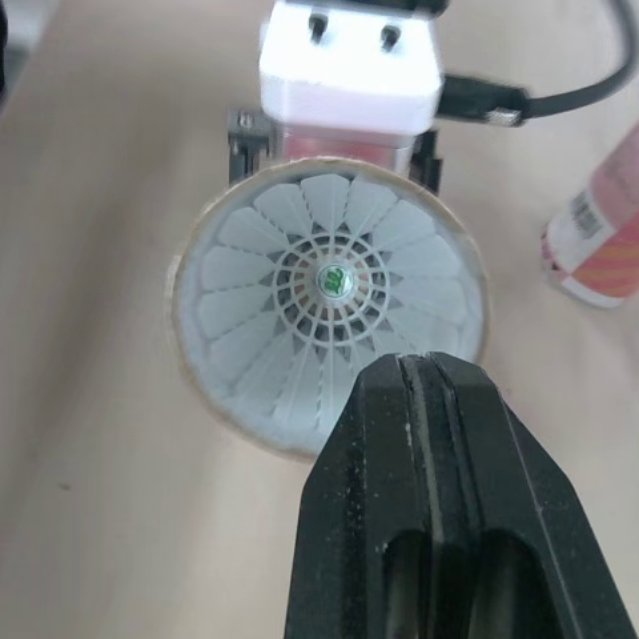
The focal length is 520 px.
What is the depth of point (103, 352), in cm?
21.9
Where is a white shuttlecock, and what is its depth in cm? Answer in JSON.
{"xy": [324, 266], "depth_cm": 14.5}
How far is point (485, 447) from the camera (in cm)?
6.4
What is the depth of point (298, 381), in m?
0.142
